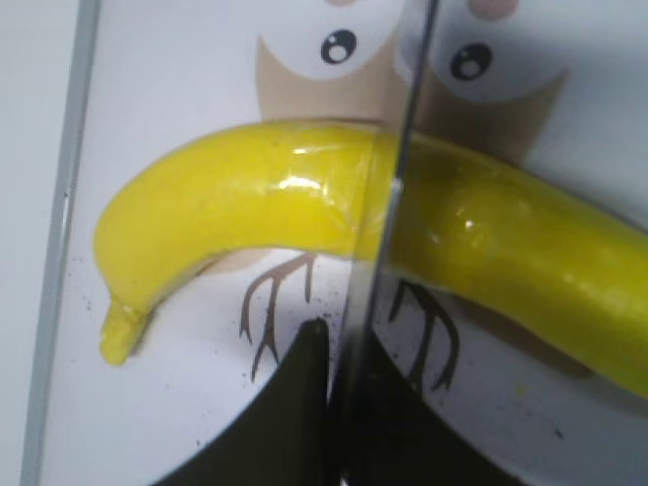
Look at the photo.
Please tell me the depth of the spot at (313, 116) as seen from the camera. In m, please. 0.153 m
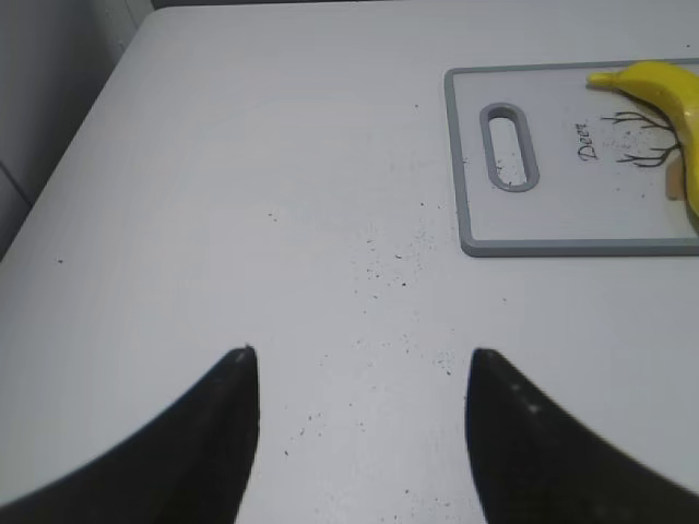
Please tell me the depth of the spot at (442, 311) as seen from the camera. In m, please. 0.379 m
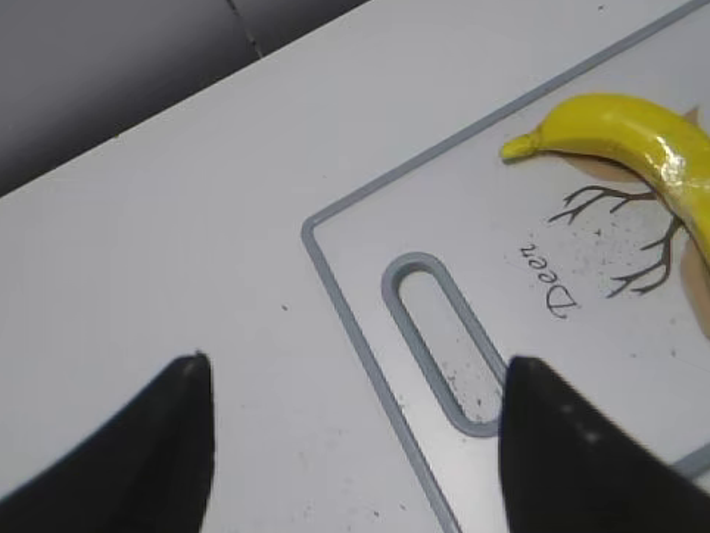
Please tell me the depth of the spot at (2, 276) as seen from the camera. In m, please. 0.527 m
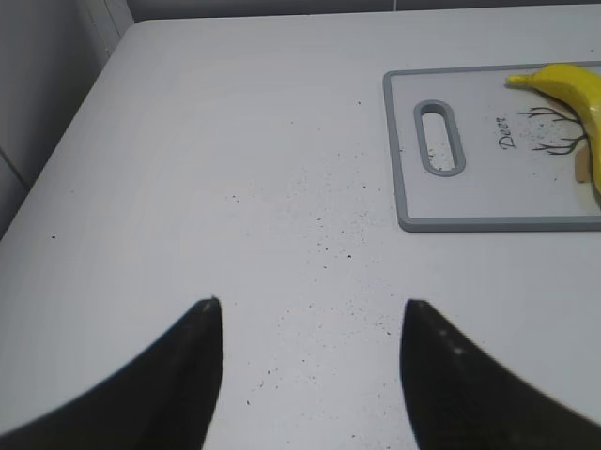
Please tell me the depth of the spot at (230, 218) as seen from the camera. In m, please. 0.429 m
